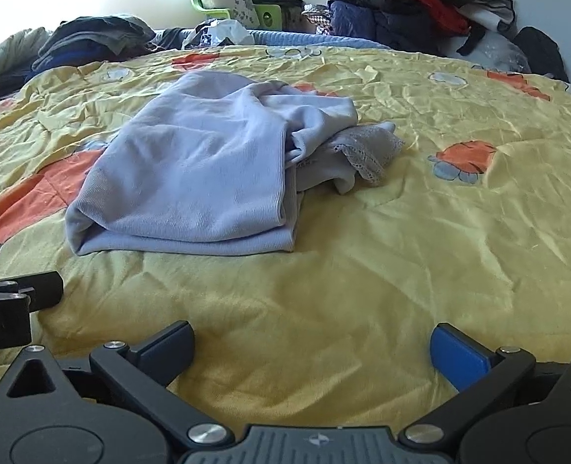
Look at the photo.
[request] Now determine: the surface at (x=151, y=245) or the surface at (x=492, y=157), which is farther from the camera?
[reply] The surface at (x=492, y=157).
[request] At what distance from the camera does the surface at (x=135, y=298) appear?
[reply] 16.6cm.
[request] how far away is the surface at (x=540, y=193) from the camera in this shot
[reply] 23.0cm.
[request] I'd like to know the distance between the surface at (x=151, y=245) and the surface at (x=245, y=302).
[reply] 6.7cm.
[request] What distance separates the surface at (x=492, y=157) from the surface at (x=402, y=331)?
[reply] 20.8cm.
